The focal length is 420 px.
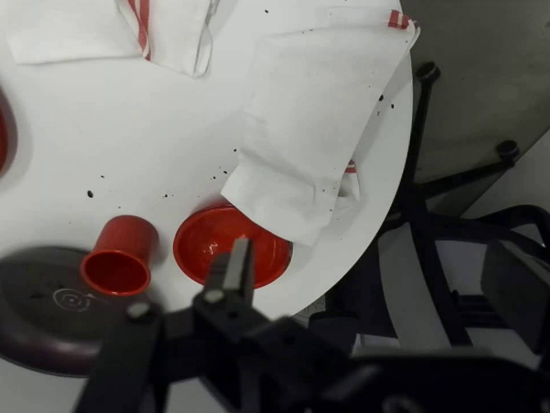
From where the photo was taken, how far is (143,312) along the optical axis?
10.6 centimetres

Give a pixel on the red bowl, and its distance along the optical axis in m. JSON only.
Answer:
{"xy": [208, 243], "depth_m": 0.619}

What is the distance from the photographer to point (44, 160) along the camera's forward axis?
0.55 m

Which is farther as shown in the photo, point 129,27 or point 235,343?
point 129,27

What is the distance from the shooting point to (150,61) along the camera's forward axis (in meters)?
0.46

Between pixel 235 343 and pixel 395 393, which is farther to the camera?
pixel 235 343

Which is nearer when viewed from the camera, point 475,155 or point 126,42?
point 126,42

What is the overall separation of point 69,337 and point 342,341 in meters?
0.51

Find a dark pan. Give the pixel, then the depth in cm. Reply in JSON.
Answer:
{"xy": [47, 315], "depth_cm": 71.0}

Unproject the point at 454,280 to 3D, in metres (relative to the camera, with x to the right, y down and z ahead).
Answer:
(0.366, 0.150, 0.848)

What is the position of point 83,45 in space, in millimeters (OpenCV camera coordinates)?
(-199, -169, 445)

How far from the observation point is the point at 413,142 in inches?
47.45

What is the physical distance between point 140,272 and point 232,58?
1.070 feet

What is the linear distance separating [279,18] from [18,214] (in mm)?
453

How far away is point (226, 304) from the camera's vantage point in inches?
4.51

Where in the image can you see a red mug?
(118, 257)

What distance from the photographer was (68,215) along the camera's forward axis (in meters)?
0.61

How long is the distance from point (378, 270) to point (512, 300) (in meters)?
0.78

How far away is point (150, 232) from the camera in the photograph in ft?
1.99

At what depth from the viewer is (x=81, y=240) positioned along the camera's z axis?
0.64 m
